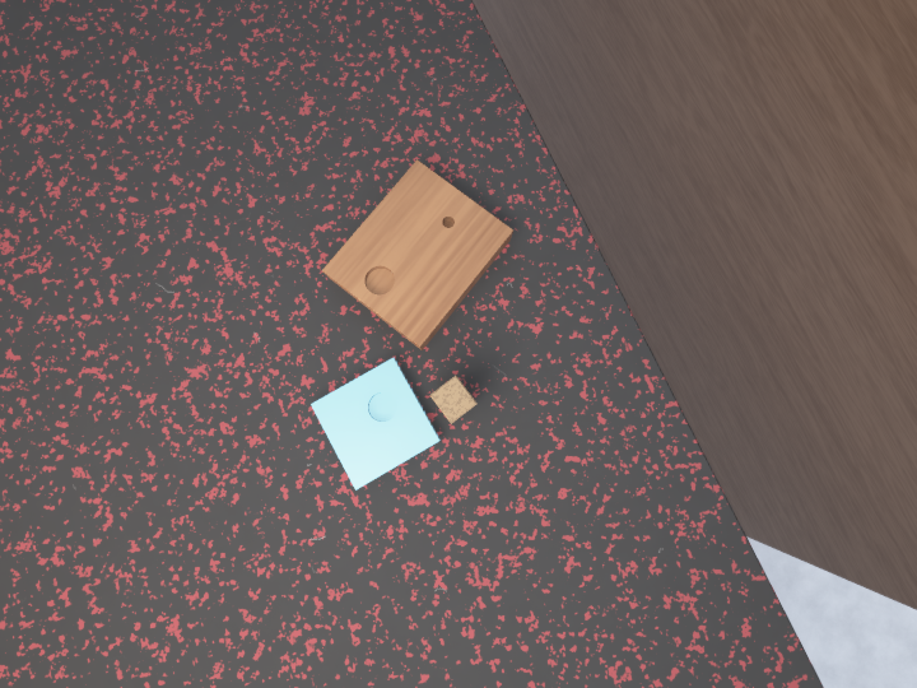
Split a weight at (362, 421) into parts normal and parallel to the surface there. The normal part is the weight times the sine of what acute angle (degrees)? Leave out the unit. 89
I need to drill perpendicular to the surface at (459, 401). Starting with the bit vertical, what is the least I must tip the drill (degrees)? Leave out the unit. 0
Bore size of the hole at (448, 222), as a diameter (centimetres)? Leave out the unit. 1
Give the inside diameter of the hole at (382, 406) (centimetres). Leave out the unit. 2
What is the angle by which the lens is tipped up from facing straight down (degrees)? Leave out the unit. 9
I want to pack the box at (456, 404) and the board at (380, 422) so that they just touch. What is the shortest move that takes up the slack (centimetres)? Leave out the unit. 1
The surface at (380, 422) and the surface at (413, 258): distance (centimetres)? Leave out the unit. 12
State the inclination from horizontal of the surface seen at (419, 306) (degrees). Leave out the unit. 0
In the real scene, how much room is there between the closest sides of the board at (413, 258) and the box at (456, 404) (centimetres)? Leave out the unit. 3
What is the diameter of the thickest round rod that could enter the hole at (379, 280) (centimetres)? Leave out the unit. 2
